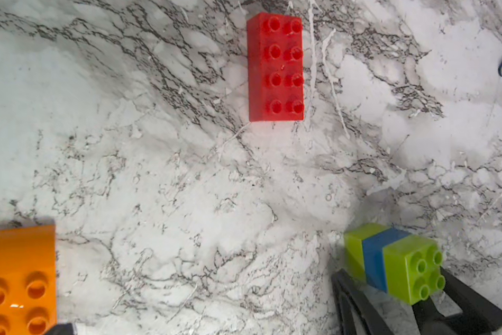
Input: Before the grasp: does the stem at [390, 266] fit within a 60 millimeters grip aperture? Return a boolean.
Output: True
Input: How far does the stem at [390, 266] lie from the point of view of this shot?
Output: Approximately 0.232 meters.
